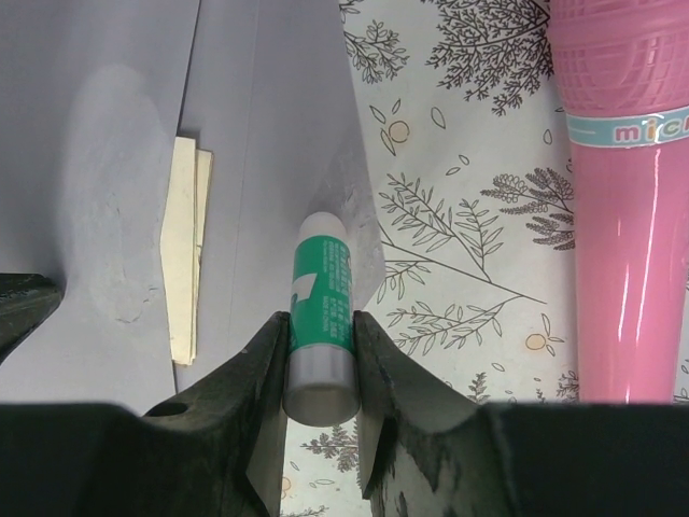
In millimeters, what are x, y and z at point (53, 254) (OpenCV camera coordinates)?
(-115, -1, 178)

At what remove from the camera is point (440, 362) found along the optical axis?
0.204 metres

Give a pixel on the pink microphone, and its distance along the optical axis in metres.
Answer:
[633, 270], 0.153 metres

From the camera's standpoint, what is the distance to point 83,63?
15.2 cm

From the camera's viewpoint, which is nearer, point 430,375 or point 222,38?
point 430,375

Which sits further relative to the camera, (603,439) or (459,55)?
(459,55)

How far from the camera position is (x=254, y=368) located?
9.4cm

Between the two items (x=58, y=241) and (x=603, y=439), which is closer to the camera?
(x=603, y=439)

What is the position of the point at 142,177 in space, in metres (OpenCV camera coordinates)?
(-0.074, -0.030, 0.167)

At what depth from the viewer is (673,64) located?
12.0 centimetres

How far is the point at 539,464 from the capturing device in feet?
0.102

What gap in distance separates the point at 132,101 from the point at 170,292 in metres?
0.073

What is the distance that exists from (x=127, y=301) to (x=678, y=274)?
7.83 inches

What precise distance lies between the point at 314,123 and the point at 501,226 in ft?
0.263

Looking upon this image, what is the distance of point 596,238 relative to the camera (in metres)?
0.156

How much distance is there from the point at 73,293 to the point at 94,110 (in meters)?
0.075

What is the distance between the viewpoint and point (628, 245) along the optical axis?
15.0 cm

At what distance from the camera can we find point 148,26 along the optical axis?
0.487 feet
